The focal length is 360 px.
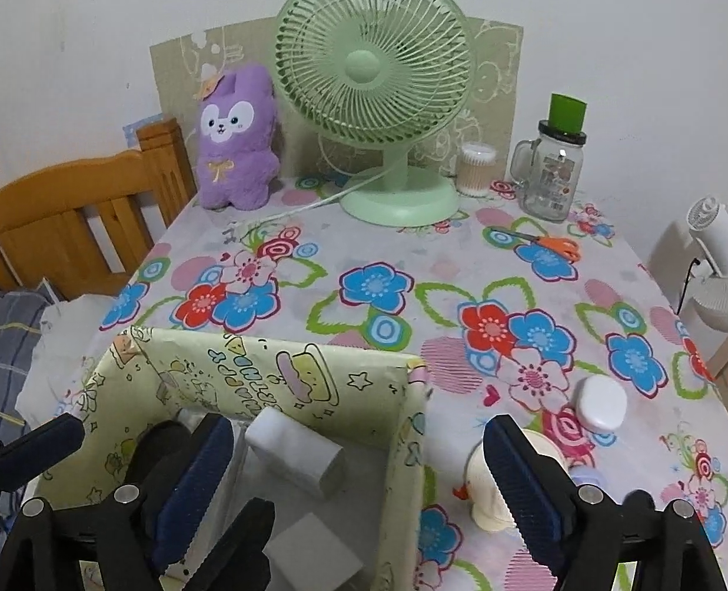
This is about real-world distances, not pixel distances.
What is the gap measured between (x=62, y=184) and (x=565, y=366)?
890mm

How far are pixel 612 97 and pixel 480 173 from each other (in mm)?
319

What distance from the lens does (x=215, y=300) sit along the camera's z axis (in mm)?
369

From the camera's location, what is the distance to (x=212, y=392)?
223mm

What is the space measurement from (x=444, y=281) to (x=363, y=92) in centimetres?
21.5

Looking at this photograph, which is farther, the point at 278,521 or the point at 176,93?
the point at 176,93

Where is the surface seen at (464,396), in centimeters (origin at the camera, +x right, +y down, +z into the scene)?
(8.0, 8.0, 27.5)

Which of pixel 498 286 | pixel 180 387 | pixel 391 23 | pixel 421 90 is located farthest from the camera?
pixel 498 286

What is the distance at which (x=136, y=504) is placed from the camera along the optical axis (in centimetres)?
6.0

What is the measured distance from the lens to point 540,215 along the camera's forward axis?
0.483 meters

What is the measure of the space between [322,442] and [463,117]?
53.8 centimetres

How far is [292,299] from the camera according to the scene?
36.5 cm

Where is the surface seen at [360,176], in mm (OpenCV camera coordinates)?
(-5, -179, 525)

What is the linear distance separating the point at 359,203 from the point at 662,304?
0.437m

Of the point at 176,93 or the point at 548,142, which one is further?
the point at 176,93

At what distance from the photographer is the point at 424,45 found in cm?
28.3

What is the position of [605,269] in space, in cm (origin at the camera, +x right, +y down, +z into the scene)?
(31.8, -4.0, 40.0)

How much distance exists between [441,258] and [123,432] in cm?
36.1

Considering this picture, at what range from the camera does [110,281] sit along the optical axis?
707mm

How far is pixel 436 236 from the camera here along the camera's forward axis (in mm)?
447

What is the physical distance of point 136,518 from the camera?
58 mm

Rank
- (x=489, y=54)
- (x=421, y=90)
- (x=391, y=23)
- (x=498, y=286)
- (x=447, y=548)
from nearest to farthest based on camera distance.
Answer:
(x=447, y=548) → (x=391, y=23) → (x=421, y=90) → (x=498, y=286) → (x=489, y=54)

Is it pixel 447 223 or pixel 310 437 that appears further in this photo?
pixel 447 223
